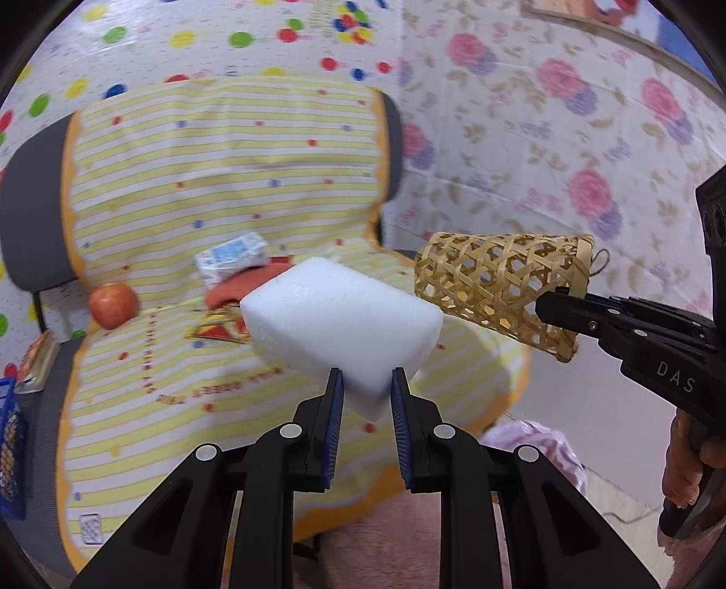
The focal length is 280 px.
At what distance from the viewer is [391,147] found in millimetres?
492

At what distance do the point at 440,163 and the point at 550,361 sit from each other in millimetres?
601

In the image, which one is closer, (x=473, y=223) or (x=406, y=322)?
(x=406, y=322)

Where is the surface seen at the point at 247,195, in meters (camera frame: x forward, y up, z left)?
(0.380, 0.176, 0.182)

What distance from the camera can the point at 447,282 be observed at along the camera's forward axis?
19.7cm

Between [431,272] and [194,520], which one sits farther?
[431,272]

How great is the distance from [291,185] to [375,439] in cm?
39.6

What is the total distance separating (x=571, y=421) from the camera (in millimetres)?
597

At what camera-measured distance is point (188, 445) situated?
6.83 inches

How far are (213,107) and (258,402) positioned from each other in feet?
1.347

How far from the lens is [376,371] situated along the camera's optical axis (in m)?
0.124

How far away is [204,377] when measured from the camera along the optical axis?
23.1 centimetres

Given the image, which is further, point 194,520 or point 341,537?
point 341,537

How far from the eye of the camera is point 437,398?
0.255m

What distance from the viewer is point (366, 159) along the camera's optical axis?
47.2 centimetres

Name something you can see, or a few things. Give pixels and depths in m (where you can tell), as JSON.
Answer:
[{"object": "white foam block", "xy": [340, 317], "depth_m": 0.143}, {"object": "red apple", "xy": [114, 305]}, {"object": "yellow striped cloth", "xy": [218, 172], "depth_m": 0.333}, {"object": "orange cloth", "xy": [236, 286], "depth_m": 0.350}]

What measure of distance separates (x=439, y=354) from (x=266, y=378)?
7.40 inches

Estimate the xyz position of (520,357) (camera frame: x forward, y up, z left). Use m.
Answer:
(0.323, -0.063, -0.204)
